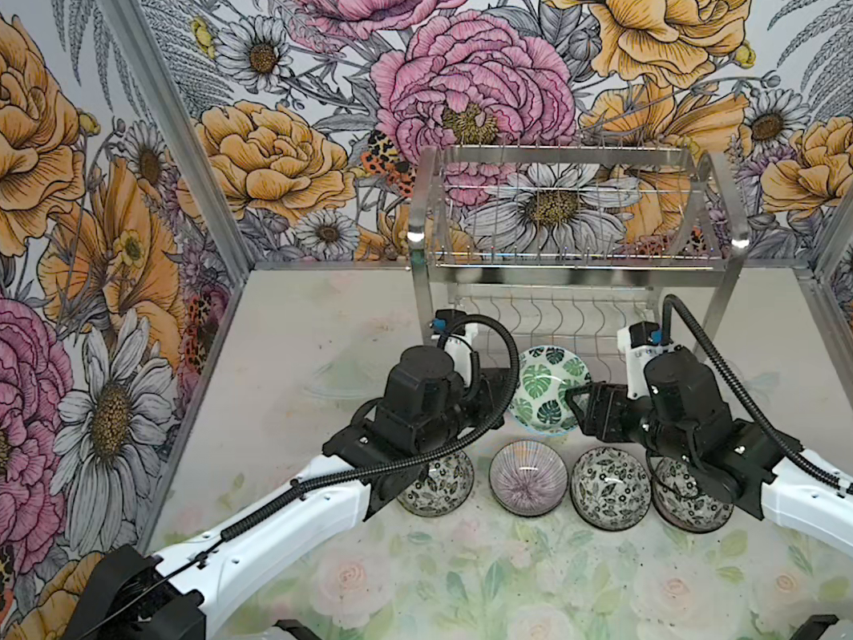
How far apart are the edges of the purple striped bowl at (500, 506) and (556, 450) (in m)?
0.113
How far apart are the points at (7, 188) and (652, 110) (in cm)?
89.0
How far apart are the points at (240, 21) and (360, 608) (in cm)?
85.0
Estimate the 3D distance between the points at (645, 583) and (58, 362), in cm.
81.7
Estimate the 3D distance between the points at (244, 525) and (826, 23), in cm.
101.3
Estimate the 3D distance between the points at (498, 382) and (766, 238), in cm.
78.8
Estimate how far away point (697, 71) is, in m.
0.969
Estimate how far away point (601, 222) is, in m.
1.199
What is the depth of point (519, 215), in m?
1.176
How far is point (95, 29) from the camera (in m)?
0.824
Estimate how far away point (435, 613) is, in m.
0.815
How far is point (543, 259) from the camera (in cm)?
127.1
